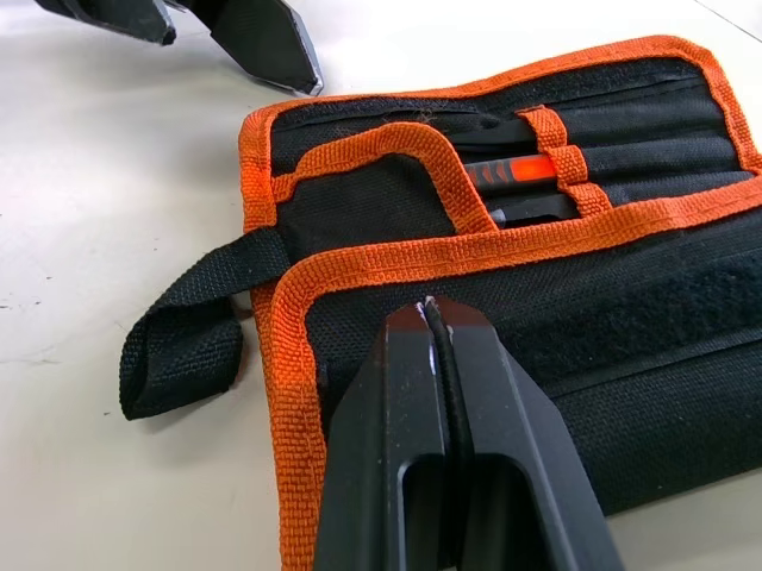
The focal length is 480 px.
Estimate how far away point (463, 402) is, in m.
0.063
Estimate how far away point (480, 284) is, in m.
0.118
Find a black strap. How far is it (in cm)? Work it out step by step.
Position in the image: (181, 353)
Edges: (124, 412), (285, 252)
Size in the image = sqrt((285 - 124)^2 + (412 - 252)^2) = 227 px
Actual size ≈ 5.3 cm
Depth = focal length * actual size / size in the image = 480 * 5.3 / 227 = 11.2 cm
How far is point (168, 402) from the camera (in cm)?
10.8
